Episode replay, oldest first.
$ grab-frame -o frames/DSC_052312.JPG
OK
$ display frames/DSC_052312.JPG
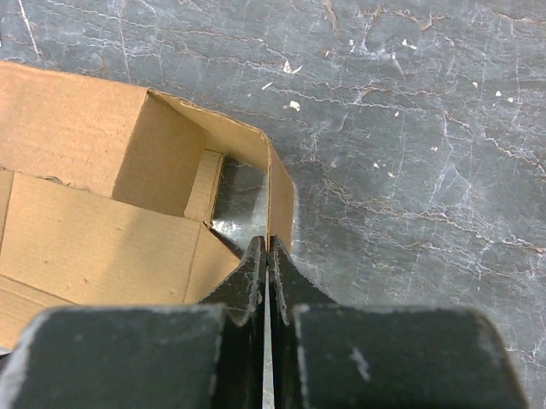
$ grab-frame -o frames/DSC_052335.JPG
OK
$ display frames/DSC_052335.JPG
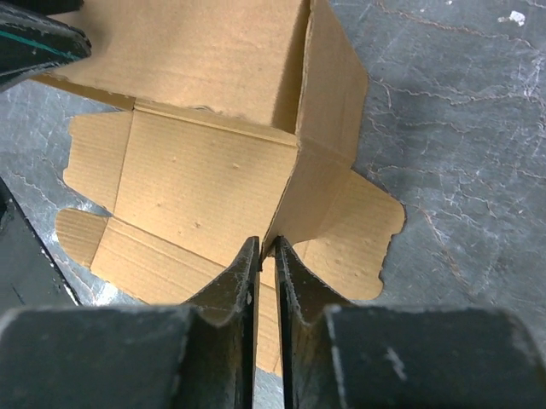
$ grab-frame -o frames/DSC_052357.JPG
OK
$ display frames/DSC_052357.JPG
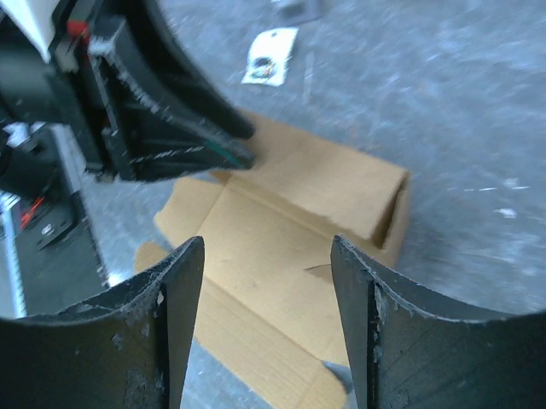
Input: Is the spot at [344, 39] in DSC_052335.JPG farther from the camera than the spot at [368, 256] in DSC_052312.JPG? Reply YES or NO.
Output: NO
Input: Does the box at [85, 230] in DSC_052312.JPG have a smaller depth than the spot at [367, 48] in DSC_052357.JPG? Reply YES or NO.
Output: YES
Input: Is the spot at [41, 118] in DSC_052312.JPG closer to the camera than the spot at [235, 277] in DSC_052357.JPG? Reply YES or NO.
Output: YES
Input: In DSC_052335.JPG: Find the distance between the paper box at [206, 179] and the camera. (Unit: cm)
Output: 23.4 cm
